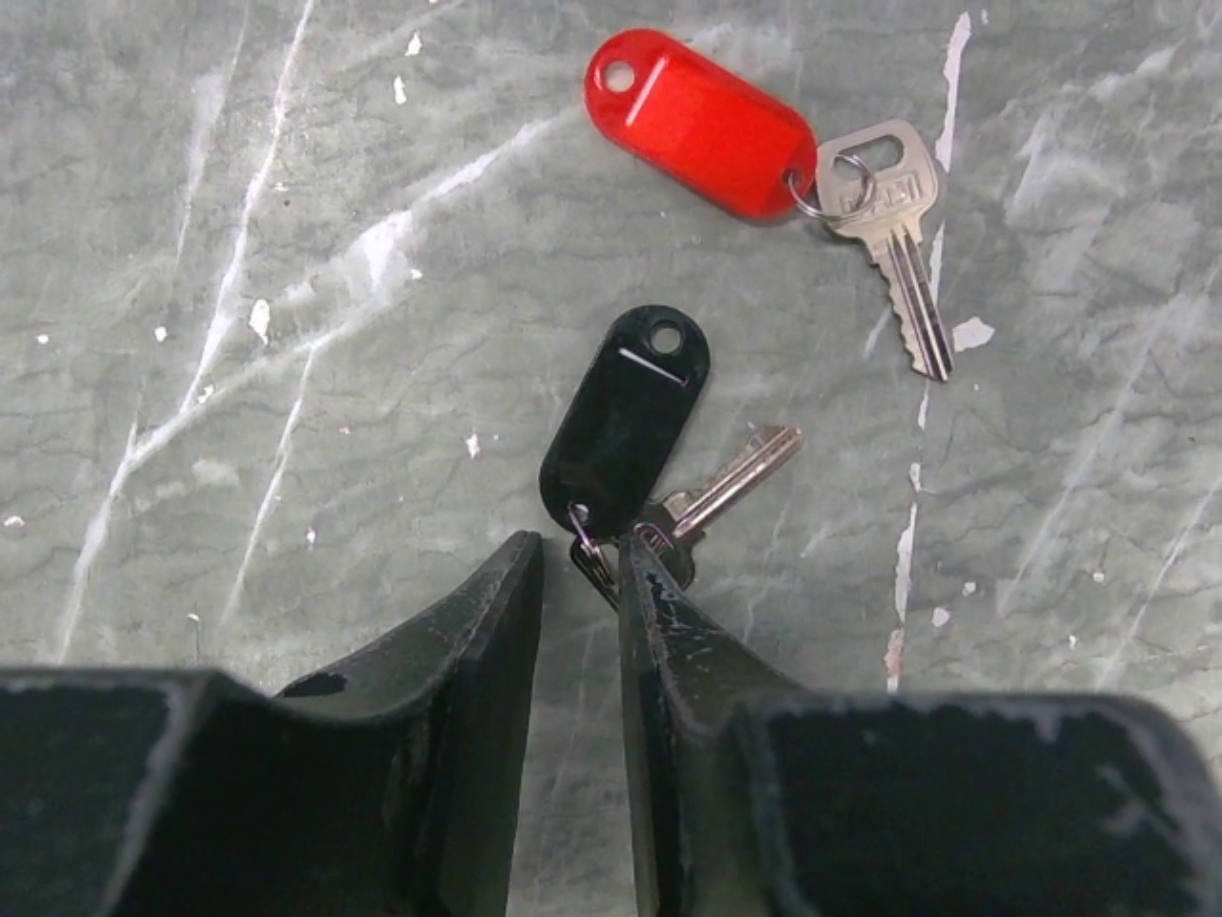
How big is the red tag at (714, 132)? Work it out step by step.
Physical span ≈ 4.9 cm
Opposite edges: (593, 61), (810, 189)
Span in pixels = √((810 − 593)² + (189 − 61)²) = 252 px
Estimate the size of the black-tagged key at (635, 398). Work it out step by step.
Physical span ≈ 4.9 cm
Opposite edges: (570, 529), (679, 312)
Span in pixels = √((679 − 570)² + (529 − 312)²) = 243 px
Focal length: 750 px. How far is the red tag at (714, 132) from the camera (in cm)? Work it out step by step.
Depth = focal length × physical span ÷ span in pixels = 750 × 4.9 ÷ 252 = 14.6 cm
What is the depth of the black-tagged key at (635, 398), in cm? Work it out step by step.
Depth = focal length × physical span ÷ span in pixels = 750 × 4.9 ÷ 243 = 15.1 cm
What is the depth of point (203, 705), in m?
0.036
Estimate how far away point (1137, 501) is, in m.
0.159
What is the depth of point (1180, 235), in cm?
15.4
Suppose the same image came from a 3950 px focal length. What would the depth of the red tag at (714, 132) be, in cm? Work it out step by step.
Depth = focal length × physical span ÷ span in pixels = 3950 × 4.9 ÷ 252 = 76.8 cm
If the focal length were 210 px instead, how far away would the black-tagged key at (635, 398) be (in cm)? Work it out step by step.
Depth = focal length × physical span ÷ span in pixels = 210 × 4.9 ÷ 243 = 4.2 cm
